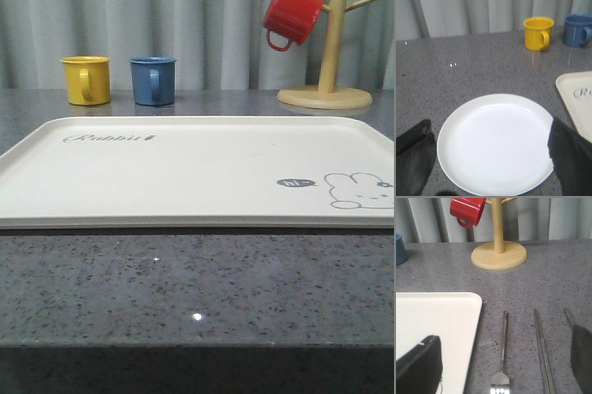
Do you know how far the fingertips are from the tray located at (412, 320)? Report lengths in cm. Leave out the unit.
34.6
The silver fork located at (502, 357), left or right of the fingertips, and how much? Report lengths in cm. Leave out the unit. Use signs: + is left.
+0.5
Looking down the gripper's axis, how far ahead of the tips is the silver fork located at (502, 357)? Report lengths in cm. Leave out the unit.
18.5
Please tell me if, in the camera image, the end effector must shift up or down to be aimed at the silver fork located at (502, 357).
down
